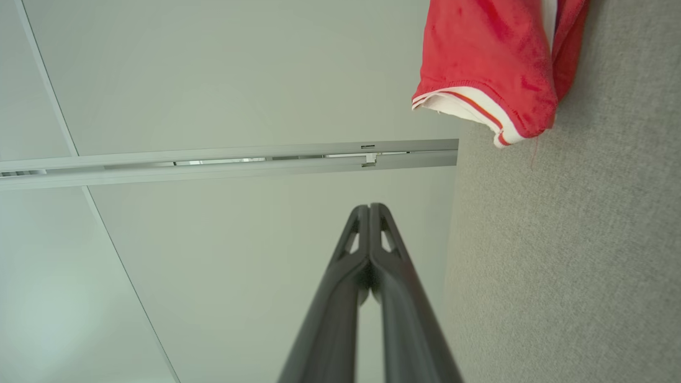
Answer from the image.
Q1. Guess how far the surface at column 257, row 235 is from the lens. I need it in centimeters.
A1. 67.6 cm.

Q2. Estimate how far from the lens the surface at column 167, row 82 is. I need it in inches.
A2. 21.6 in.

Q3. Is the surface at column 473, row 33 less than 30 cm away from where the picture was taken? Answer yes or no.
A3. Yes.

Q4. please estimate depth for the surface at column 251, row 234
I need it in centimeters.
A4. 67.5 cm.

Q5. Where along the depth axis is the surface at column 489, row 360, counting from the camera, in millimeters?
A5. 276 mm.

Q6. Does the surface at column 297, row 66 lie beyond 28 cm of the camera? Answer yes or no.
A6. Yes.

